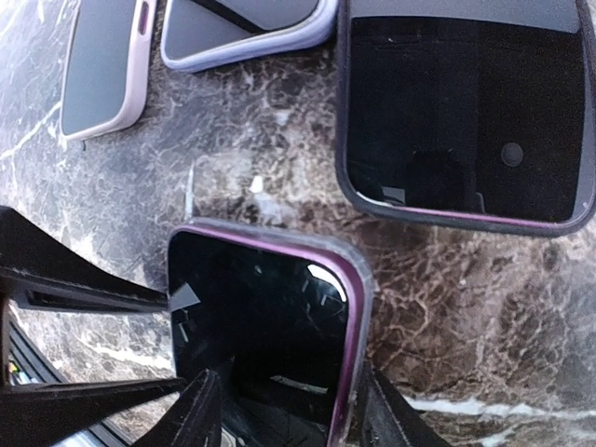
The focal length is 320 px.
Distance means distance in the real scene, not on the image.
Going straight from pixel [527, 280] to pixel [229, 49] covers 11.8 cm.
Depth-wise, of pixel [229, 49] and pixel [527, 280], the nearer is pixel [527, 280].
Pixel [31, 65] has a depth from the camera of 20.9 cm.
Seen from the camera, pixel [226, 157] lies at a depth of 11.3 cm.
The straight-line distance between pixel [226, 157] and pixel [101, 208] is 8.9 cm.
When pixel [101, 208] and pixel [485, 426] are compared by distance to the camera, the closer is pixel [485, 426].
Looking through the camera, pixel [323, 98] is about 9.6 cm away.
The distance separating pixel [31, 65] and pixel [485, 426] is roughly 40.4 cm.
